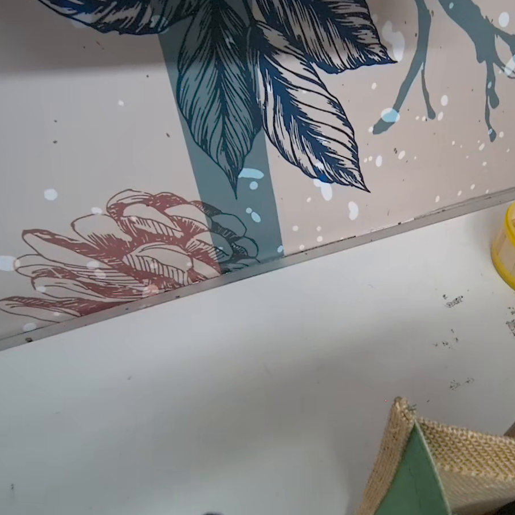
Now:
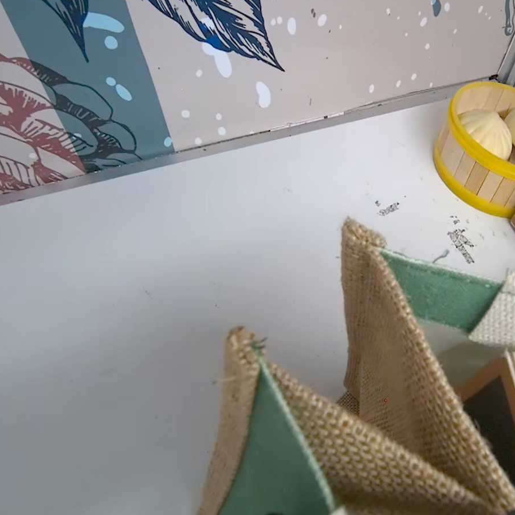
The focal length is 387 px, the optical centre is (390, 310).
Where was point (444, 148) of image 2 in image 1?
[501, 250]
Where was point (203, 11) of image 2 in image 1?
[317, 158]
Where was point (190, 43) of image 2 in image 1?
[306, 180]
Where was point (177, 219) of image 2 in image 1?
[288, 311]
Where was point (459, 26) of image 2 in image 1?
[511, 146]
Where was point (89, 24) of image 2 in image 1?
[242, 175]
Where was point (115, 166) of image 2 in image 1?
[241, 268]
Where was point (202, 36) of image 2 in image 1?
[314, 175]
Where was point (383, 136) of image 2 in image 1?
[448, 238]
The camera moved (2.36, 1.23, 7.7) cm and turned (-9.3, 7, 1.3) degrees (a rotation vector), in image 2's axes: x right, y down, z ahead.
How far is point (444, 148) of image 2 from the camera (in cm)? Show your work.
Same point in image 1: (501, 250)
Lens distortion: small, but non-square pixels can throw off triangulation
Depth ≈ 47.6 cm
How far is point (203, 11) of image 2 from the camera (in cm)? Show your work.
Same point in image 1: (317, 158)
Lens distortion: small, but non-square pixels can throw off triangulation
Depth ≈ 36.9 cm
